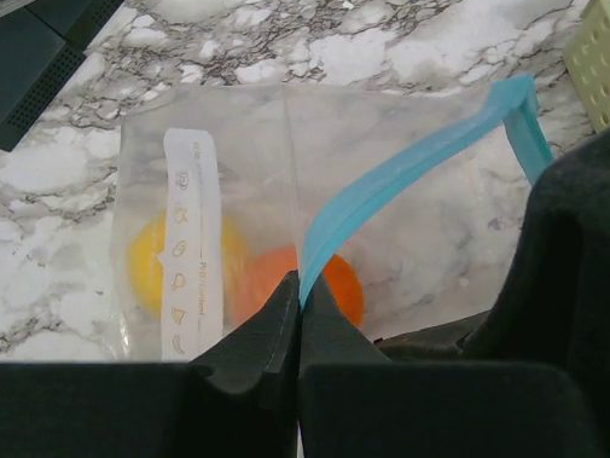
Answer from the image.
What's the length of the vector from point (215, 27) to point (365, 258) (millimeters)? 214mm
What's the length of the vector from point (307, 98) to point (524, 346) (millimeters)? 309mm
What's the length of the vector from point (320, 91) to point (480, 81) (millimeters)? 116mm
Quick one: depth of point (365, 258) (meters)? 0.336m
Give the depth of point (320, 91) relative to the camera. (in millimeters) 352mm
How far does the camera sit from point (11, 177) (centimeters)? 38.8cm
